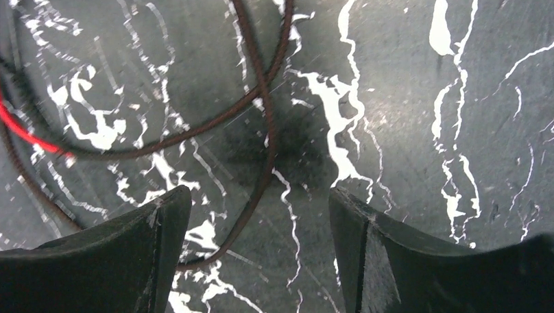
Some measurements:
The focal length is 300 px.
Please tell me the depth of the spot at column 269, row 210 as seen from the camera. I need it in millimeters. 182 mm
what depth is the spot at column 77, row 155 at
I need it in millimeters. 171 mm
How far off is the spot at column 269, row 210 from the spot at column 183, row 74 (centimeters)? 9.2 cm
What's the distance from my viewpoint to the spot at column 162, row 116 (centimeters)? 16.0 cm
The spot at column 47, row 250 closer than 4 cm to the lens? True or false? False
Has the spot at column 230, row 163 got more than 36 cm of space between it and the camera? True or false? False
